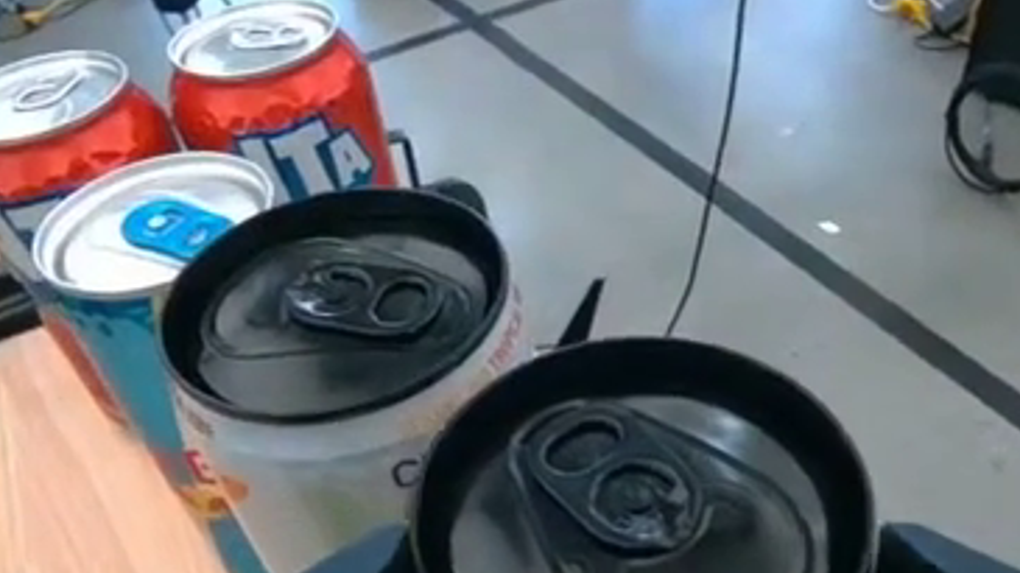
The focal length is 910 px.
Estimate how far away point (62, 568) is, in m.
0.301
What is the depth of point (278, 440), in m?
0.128
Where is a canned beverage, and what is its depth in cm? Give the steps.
Position in the image: (272, 90)
Endpoints: (178, 124), (369, 84)
Size in the image = sqrt((369 - 178)^2 + (124 - 84)^2) = 195 px
Real size ≈ 6.1 cm
Distance = focal length * real size / size in the image = 910 * 6.1 / 195 = 28.5 cm
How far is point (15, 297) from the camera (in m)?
0.633
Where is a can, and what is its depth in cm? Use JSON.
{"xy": [644, 518], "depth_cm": 10.6}
